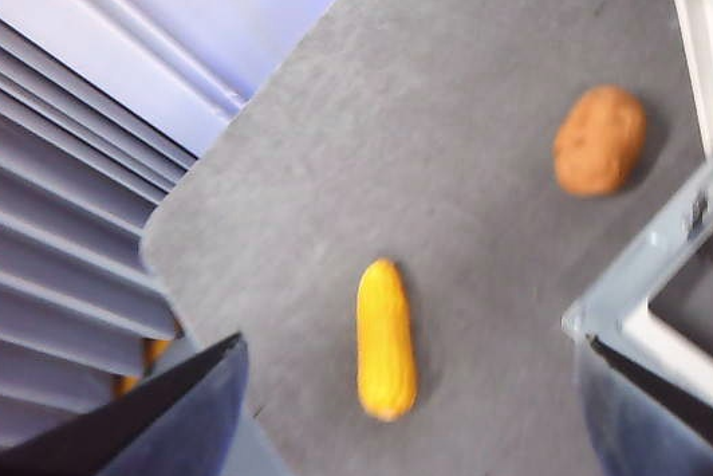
(1) With the camera held level facing south, which way from centre lies the orange-brown potato, west or east?
Solution: West.
(2) When the orange-brown potato is pulled away from the yellow corn cob, which side of the orange-brown potato goes last, left or right?
Solution: Left.
(3) In a top-to-bottom list of what's in the photo, would the orange-brown potato be placed ahead of the yellow corn cob?
Solution: Yes.
(4) If the picture loses rows of pixels from its bottom, does the yellow corn cob outlast the orange-brown potato?
Solution: No.
